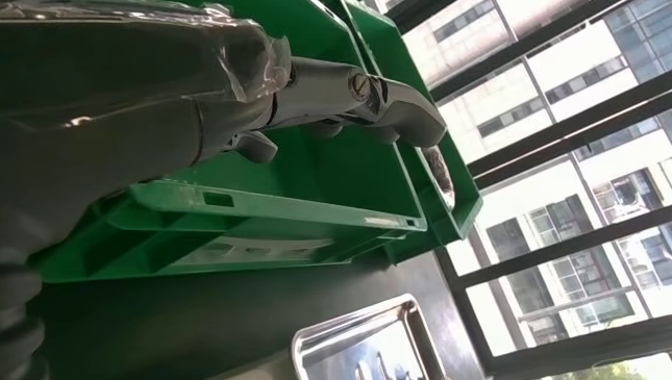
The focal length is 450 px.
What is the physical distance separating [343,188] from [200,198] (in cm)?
34.9

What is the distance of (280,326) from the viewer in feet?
1.334

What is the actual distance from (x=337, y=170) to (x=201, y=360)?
1.035 feet

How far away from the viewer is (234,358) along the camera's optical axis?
0.340m

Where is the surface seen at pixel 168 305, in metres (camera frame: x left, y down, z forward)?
(0.121, 0.083, 0.313)

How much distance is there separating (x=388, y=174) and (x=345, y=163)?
5.7 centimetres

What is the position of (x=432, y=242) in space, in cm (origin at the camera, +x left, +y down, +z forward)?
(-13.4, 7.4, 63.1)

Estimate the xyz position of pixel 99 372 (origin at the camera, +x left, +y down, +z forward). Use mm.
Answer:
(139, 107, 250)

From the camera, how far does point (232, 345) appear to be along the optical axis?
34.6cm

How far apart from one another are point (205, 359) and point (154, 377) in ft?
0.151

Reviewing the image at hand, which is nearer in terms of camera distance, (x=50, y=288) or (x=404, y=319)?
(x=50, y=288)

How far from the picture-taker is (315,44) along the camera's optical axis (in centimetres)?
60.7

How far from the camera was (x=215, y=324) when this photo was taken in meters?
0.341

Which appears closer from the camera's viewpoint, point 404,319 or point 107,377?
point 107,377

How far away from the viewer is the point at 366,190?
0.558m

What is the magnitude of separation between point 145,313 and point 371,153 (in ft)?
1.131

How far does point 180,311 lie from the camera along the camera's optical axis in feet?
1.052

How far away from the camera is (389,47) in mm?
874

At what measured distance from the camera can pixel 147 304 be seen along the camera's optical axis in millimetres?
300

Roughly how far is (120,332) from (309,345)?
0.395 ft
